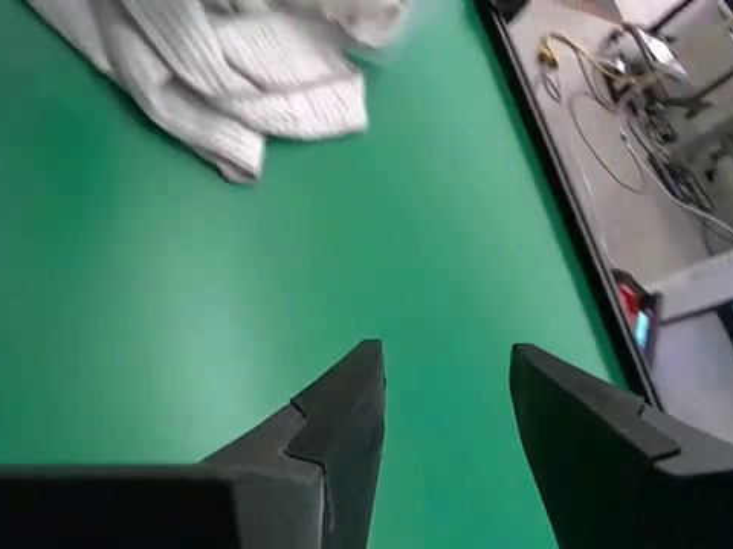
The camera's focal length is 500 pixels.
pixel (72, 298)/pixel (567, 275) closer to camera:
Pixel (72, 298)
pixel (355, 462)/pixel (573, 51) closer to camera:
Pixel (355, 462)
pixel (434, 517)/pixel (720, 394) closer to camera:
Pixel (434, 517)
